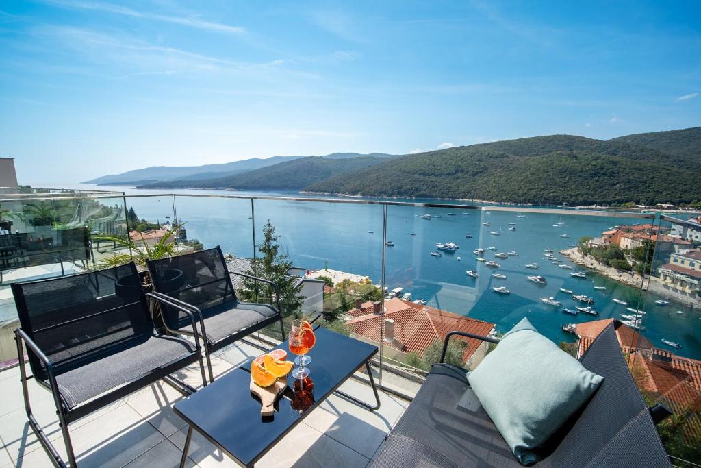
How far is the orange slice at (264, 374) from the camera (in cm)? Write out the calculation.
Edges: (251, 364), (275, 383)
True size ≈ 14.8 cm
Size in pixels = √((275 - 251)² + (383 - 364)²) = 31 px
Focal length ≈ 290 px
Depth = focal length · true size / size in pixels = 290 · 14.8 / 31 = 138.5 cm
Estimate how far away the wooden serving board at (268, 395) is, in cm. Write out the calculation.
Edges: (285, 378), (261, 416)
True size ≈ 20.7 cm
Size in pixels = √((285 - 261)² + (416 - 378)²) = 45 px
Depth = focal length · true size / size in pixels = 290 · 20.7 / 45 = 133.4 cm
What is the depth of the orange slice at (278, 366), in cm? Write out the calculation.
Edges: (263, 362), (291, 371)
True size ≈ 14.9 cm
Size in pixels = √((291 - 263)² + (371 - 362)²) = 29 px
Depth = focal length · true size / size in pixels = 290 · 14.9 / 29 = 149.0 cm
